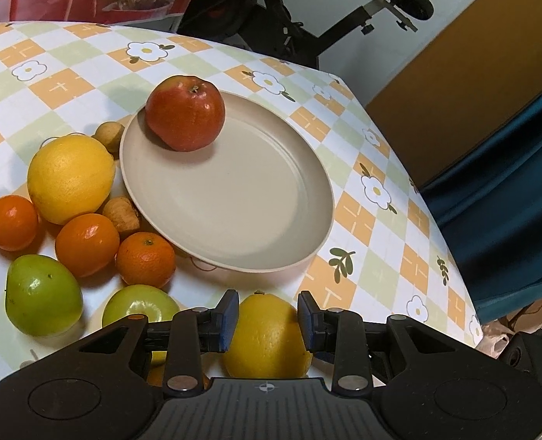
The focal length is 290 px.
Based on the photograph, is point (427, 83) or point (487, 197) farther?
point (427, 83)

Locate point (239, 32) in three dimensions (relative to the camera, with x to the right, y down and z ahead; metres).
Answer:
(-0.141, -0.867, 1.127)

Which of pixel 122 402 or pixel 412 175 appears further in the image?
pixel 412 175

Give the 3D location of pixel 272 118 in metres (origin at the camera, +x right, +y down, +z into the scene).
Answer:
(0.002, -0.109, 0.299)

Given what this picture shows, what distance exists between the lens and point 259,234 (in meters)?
0.240

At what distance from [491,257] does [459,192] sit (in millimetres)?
306

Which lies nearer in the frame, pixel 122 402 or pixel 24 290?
pixel 122 402

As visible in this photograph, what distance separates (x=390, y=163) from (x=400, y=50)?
3.292ft

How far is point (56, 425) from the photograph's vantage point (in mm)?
35

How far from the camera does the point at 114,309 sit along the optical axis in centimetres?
12.6

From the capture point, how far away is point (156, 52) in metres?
0.306

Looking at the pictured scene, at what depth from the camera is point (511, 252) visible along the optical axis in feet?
1.564

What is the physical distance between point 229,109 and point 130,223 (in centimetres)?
17.1

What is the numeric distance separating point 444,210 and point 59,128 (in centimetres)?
94.5

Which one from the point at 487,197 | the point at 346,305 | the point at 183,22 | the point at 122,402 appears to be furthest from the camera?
the point at 183,22

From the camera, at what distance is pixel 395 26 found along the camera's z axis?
100.4 cm

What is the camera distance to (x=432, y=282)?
343mm

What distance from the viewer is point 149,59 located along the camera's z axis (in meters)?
0.292

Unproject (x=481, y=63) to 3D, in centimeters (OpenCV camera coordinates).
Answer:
(56.7, -42.7, 53.8)

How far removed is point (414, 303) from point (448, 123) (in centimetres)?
64.7

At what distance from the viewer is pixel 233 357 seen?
5.49 inches

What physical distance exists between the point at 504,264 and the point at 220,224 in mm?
632

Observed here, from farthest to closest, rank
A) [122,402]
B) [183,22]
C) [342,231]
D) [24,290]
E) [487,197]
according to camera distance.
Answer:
[183,22] → [487,197] → [342,231] → [24,290] → [122,402]
